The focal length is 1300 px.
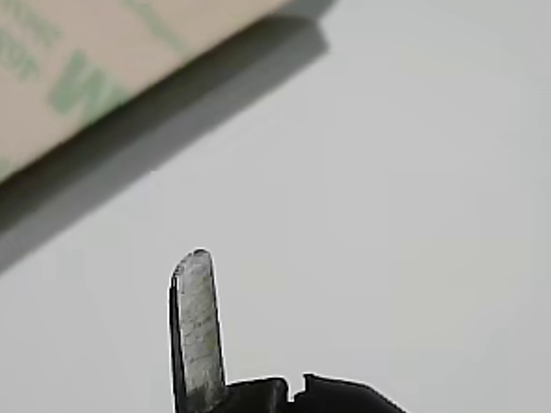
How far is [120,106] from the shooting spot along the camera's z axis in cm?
22.7

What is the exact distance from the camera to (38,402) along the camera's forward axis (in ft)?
0.93

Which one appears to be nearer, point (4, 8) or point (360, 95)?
point (4, 8)

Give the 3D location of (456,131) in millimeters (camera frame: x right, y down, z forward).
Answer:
(52, -21, 364)

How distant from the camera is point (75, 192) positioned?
209 mm

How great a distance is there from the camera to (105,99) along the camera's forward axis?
0.23 metres

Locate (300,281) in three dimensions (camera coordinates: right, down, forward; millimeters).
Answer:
(6, 19, 331)

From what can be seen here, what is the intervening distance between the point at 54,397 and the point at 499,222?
152 mm

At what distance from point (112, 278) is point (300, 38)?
0.285 feet

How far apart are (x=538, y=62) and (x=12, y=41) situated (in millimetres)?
211

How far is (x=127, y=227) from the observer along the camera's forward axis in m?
0.30

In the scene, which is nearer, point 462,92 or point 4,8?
point 4,8

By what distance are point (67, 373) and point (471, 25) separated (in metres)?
0.16

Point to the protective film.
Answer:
[71, 49]

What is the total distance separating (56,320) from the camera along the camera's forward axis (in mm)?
286

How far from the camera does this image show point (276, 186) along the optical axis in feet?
1.07

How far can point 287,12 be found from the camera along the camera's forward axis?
10.10 inches
